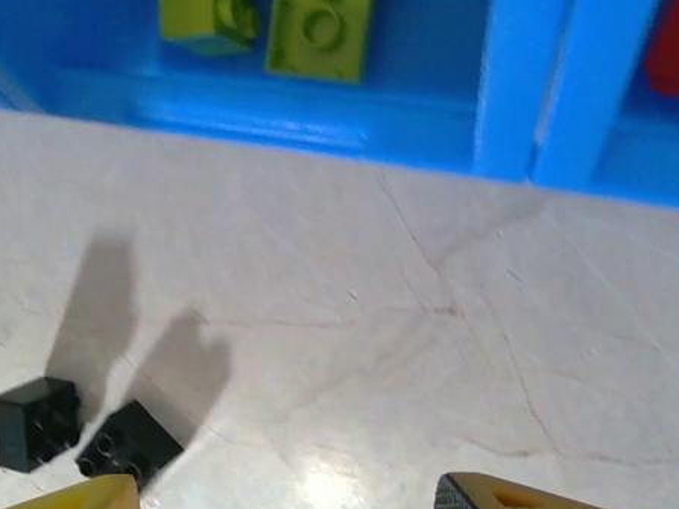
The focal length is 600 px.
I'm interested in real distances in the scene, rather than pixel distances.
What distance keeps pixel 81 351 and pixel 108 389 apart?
0.070ft

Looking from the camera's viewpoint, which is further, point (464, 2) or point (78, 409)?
point (78, 409)

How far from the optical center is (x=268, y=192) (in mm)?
222

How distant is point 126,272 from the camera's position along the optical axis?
24.4cm

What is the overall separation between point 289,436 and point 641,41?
0.591 feet

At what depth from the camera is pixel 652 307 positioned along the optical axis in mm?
191

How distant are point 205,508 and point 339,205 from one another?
5.61 inches

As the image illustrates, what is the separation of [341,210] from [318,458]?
96 mm

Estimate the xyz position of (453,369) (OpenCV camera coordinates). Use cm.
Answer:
(3.9, 4.0, 21.0)

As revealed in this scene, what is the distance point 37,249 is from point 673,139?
0.792ft

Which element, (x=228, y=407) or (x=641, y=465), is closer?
(x=641, y=465)

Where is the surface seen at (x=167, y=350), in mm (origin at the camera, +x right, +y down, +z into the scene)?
(-72, 40, 243)

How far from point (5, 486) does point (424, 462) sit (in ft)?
0.705

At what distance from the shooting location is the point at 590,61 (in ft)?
0.357

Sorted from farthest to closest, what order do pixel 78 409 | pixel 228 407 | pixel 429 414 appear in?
pixel 78 409, pixel 228 407, pixel 429 414

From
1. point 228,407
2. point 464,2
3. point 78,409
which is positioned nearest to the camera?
point 464,2

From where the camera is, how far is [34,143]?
0.821 feet

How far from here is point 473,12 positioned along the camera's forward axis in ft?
0.628

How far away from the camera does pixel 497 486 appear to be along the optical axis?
8.5 centimetres

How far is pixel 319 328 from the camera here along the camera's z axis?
22.3 centimetres

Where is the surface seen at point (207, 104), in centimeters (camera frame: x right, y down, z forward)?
(-3.7, -4.2, 16.5)

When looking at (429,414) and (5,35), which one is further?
(429,414)

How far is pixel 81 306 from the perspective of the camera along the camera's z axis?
25.4 cm
